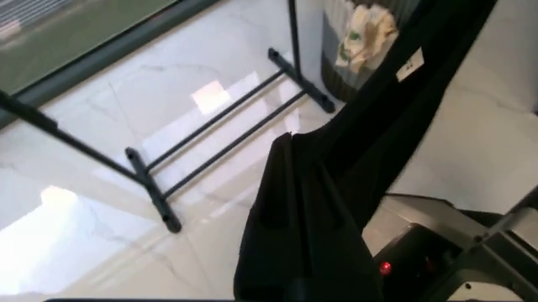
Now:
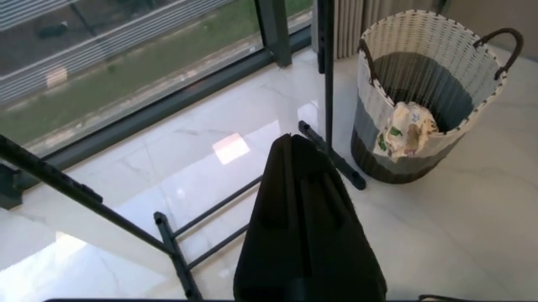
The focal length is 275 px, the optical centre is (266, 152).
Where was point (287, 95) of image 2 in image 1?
[256, 23]
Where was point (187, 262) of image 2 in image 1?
[162, 192]
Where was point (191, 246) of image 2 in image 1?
[165, 177]
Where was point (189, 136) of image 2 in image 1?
[155, 71]
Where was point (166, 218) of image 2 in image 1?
[137, 153]
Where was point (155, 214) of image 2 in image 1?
[127, 150]
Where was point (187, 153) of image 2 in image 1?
[154, 89]
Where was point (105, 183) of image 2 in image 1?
[71, 124]
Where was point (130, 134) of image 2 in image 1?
[93, 74]
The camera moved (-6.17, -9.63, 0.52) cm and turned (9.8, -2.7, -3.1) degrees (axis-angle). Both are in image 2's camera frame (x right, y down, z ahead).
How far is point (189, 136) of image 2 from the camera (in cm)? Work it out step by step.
Match in image 1: (155, 71)
Lens distortion: small
Corrected for the turn = (155, 71) rotated by (-9.8, 2.7, 3.1) degrees = (176, 116)
Shift in y = 116 − 136 = -20 px
Pixels from centre = 116 − 152 = -36 px
Depth = (focal length × move down − pixels from centre × move ahead) / shift = (275 × (-9.63) − (-36) × 0.52) / (-20) = (-2648.25 − (-18.72)) / (-20) = -2629.53 / (-20) = 131.5 cm
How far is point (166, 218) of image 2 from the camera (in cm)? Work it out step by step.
Match in image 1: (137, 153)
Lens distortion: small
Corrected for the turn = (137, 153) rotated by (-9.8, 2.7, 3.1) degrees = (150, 193)
Shift in y = 193 − 218 = -25 px
Pixels from centre = 193 − 152 = 41 px
Depth = (focal length × move down − pixels from centre × move ahead) / shift = (275 × (-9.63) − 41 × 0.52) / (-25) = (-2648.25 − 21.32) / (-25) = -2669.57 / (-25) = 106.8 cm
